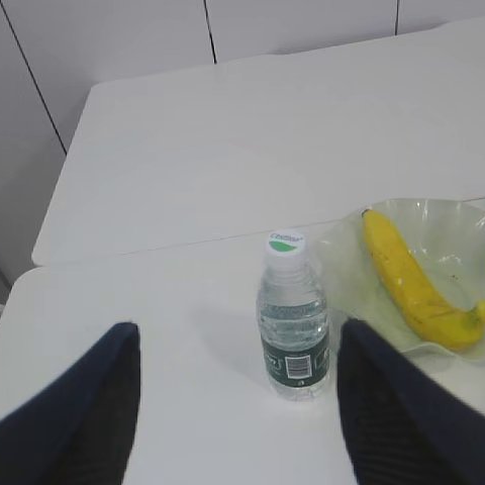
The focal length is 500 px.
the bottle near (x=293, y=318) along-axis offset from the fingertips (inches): 9
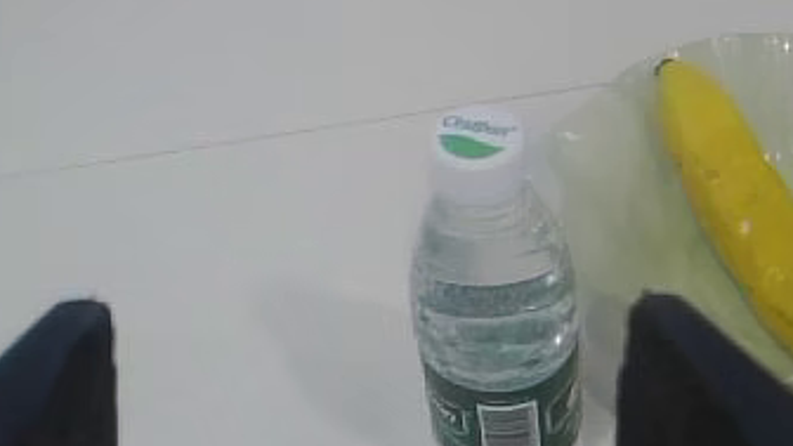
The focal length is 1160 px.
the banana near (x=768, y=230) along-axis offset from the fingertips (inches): 13
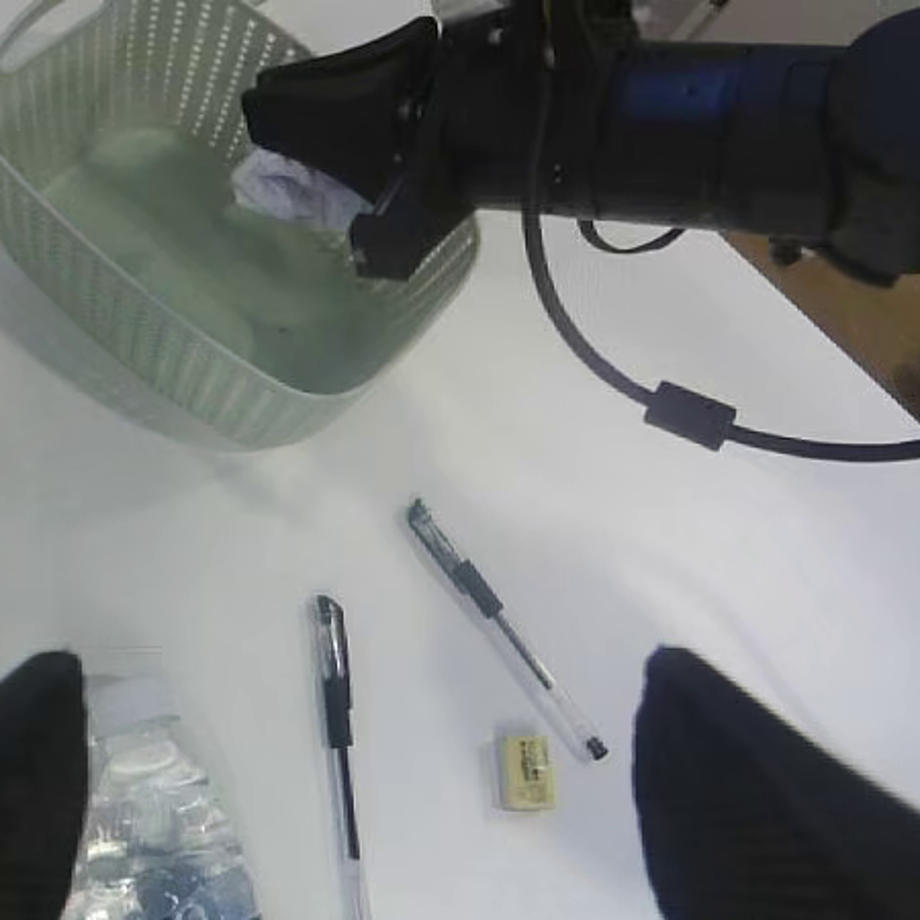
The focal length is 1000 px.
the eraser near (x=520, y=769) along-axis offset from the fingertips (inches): 11
